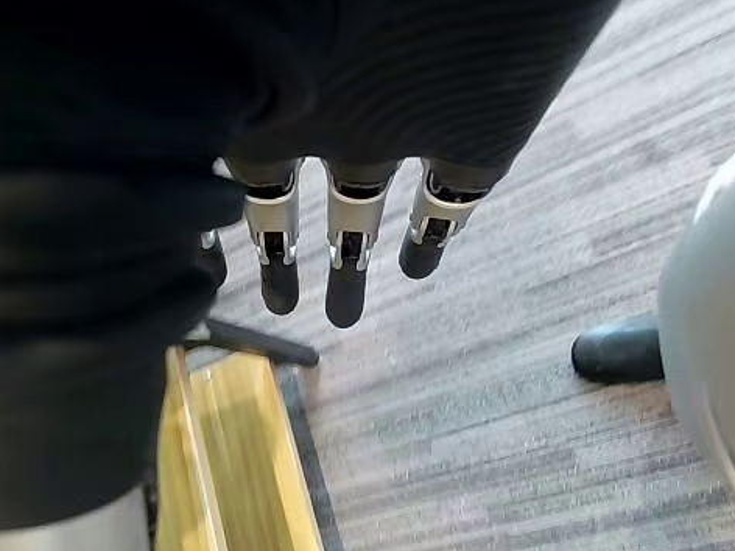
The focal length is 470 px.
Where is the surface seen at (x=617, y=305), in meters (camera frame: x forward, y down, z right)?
(0.546, 0.035, 0.270)

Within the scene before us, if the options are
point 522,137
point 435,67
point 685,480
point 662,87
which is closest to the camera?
point 435,67

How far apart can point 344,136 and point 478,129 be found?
2.2 cm

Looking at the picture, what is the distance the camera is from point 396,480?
22.48 inches

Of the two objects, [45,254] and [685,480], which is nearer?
[45,254]

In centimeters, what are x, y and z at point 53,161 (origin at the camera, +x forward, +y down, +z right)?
(4.0, -1.0, -2.8)

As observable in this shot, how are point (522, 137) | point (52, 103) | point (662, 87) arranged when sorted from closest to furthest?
point (52, 103)
point (522, 137)
point (662, 87)

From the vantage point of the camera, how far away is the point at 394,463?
0.58 metres

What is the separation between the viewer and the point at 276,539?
0.48 m

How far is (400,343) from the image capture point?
0.61m

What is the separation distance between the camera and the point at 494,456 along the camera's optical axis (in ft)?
1.79

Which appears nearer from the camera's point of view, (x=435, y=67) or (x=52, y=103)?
(x=52, y=103)

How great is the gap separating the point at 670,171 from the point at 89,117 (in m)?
0.63

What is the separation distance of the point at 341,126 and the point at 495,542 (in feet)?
1.89

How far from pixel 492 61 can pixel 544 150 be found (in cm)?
58.6

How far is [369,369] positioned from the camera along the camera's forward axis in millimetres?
613

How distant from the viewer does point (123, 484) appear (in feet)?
0.18

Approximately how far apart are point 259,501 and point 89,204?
527 millimetres

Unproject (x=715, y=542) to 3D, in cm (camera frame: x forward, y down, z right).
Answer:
(47.2, 26.2, 33.9)

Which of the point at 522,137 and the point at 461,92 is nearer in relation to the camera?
the point at 461,92

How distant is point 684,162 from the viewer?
0.56 meters

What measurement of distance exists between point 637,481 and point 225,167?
565 mm

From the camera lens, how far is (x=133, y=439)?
0.06 metres
